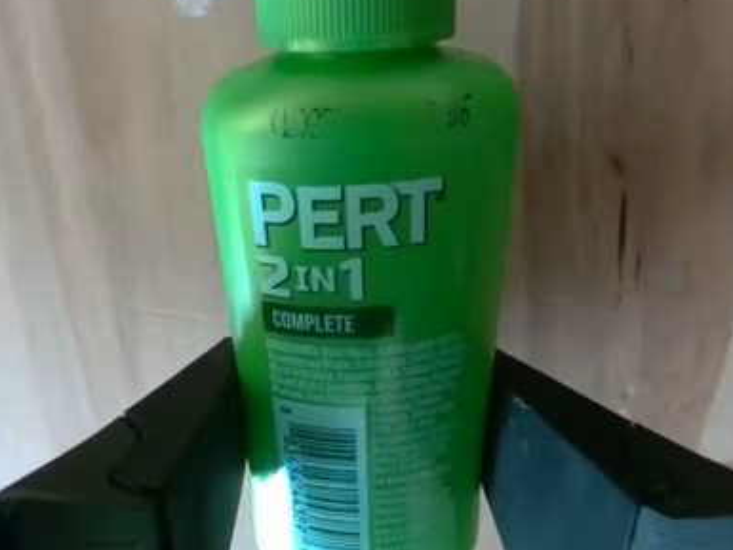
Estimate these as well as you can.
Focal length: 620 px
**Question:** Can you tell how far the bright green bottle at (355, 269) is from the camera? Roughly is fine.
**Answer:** Close to 70 millimeters.

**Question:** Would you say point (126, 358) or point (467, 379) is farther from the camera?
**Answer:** Point (126, 358) is more distant.

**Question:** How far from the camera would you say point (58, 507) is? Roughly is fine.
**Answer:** About 37 millimeters.

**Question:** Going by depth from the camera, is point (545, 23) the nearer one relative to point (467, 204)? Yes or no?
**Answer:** no

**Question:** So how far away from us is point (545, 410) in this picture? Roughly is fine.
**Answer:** Its depth is about 81 millimeters.

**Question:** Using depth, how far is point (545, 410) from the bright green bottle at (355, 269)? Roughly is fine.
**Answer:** They're about 32 millimeters apart.

